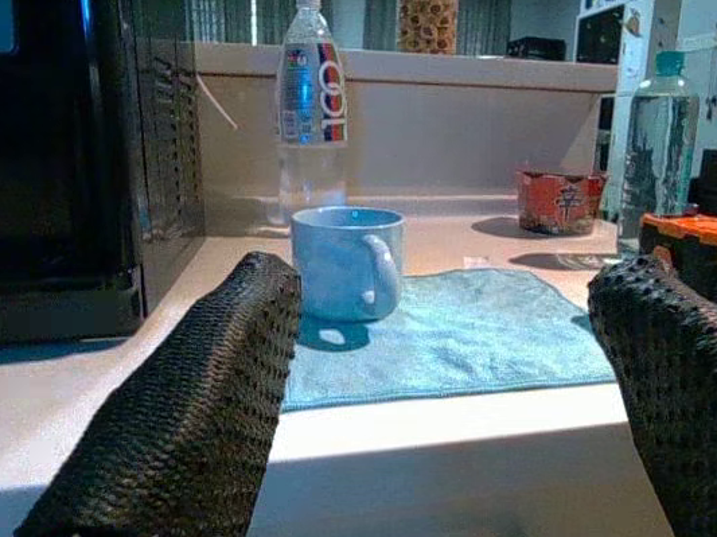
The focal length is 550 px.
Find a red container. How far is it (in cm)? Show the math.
Location: (558, 199)
Edges: (519, 201), (601, 204)
Size in pixels = sqrt((601 - 519)^2 + (204 - 201)^2) = 82 px
Physical size ≈ 9.5 cm
Distance from the camera = focal length * physical size / size in pixels = 550 * 9.5 / 82 = 63.7 cm
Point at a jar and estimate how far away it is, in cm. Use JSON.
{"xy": [428, 6], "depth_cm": 78.7}
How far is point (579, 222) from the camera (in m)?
0.62
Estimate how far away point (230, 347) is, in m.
0.07
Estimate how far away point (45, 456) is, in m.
0.21
